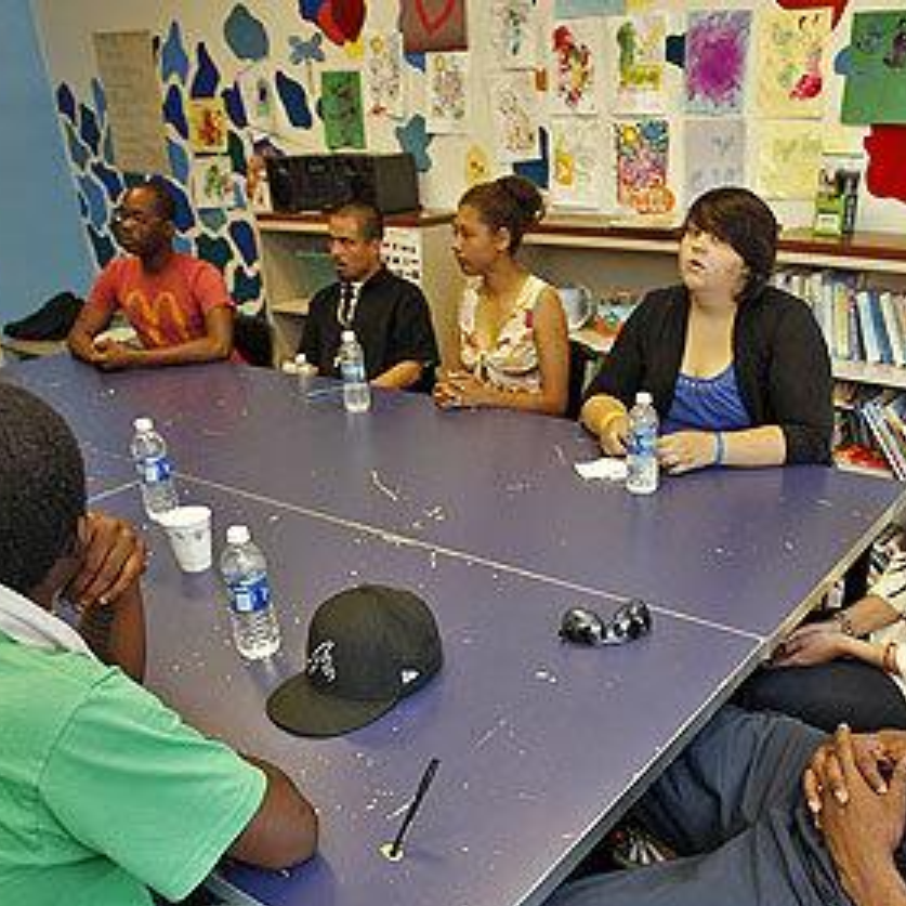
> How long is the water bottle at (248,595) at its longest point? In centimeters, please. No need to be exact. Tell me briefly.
Best guess, 20 cm.
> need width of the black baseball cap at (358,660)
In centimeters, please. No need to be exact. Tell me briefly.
Something like 17 cm.
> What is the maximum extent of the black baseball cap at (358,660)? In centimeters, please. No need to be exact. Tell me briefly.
26 cm end to end.
